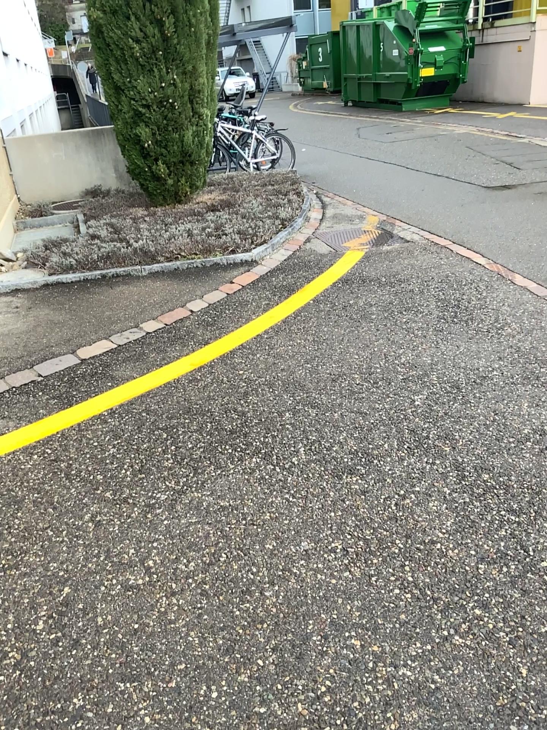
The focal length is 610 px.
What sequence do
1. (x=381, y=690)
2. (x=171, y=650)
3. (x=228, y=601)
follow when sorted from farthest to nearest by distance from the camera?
1. (x=228, y=601)
2. (x=171, y=650)
3. (x=381, y=690)

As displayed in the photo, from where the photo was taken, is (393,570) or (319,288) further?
(319,288)

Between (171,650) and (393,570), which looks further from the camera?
(393,570)

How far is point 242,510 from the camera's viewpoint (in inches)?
88.9

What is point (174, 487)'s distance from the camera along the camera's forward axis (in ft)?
7.89

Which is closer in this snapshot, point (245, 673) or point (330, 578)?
point (245, 673)

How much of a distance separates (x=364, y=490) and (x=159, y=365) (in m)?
1.53

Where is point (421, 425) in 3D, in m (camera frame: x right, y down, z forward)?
(0.67, 0.31, 2.73)

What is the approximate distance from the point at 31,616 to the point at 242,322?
2351 mm

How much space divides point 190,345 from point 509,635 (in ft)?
7.84

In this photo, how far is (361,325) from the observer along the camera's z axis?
12.4ft

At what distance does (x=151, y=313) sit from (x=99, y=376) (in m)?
0.90

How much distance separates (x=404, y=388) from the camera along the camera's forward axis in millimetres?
3049

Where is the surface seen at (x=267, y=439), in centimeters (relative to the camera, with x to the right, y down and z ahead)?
(-2, 37, 269)

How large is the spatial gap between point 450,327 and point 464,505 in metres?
1.68

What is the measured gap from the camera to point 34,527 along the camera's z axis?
2.20 m

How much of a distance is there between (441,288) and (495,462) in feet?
6.86

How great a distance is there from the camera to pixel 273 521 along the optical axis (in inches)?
86.4

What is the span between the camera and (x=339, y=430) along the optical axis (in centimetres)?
273

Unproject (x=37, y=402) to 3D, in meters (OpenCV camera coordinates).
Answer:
(-1.19, 0.23, 3.07)

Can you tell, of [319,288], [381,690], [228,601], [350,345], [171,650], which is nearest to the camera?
[381,690]

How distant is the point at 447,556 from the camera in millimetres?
1998

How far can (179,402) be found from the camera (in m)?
3.05
